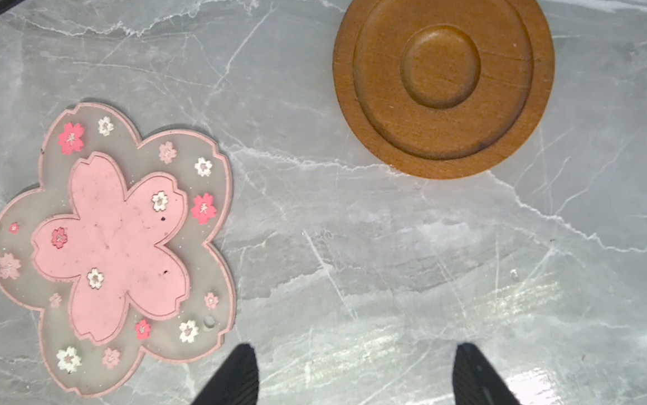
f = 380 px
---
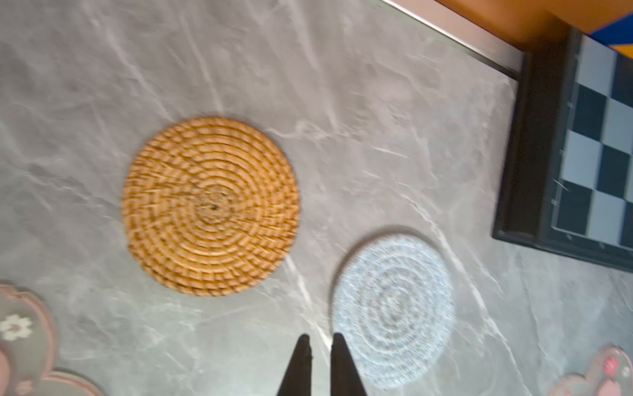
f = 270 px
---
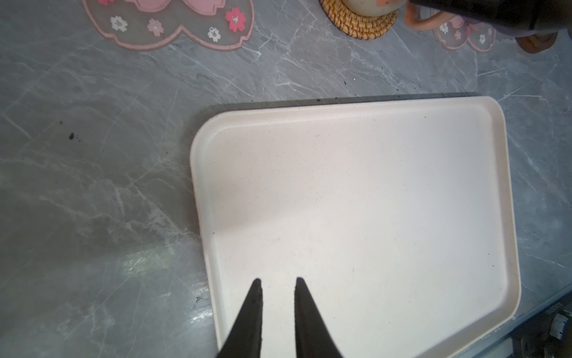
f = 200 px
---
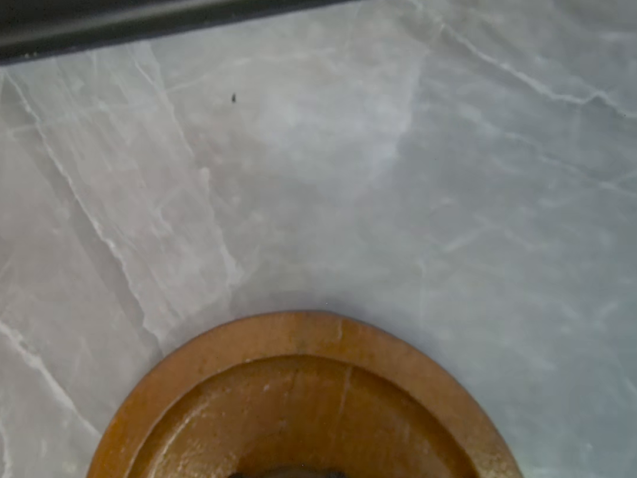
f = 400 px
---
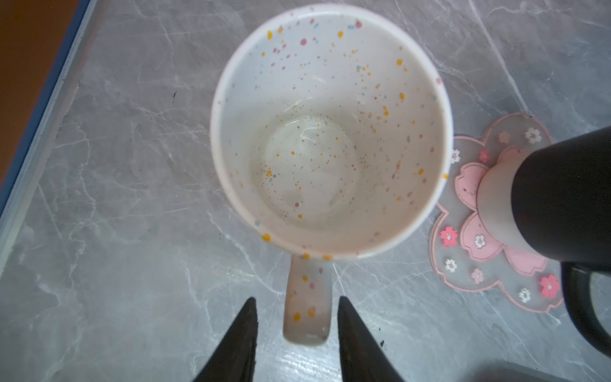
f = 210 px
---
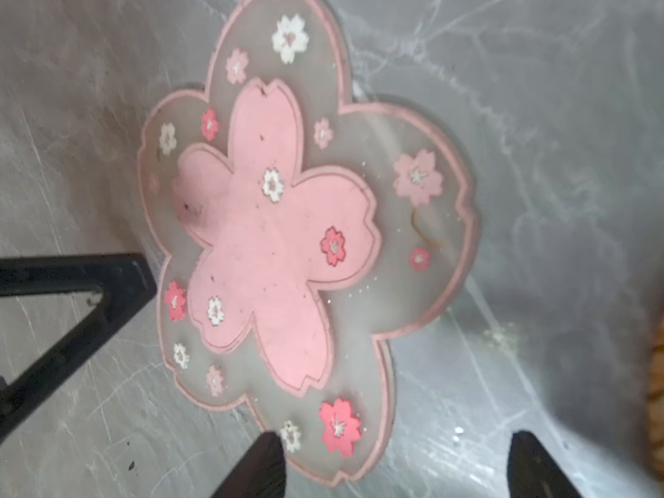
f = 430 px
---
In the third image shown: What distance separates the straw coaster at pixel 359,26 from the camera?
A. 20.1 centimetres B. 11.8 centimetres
A
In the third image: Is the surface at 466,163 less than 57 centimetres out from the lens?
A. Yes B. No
A
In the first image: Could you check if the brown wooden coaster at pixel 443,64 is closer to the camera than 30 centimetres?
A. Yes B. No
A
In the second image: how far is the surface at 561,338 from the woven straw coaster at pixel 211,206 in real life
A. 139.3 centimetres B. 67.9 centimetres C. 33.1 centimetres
C
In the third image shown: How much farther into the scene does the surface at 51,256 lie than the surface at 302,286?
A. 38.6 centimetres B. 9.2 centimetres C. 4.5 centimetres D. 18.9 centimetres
C
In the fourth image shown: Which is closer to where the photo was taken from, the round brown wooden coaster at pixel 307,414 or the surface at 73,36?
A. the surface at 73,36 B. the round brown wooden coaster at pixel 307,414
B
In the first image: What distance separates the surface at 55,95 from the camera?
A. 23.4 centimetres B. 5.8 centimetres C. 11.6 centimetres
A
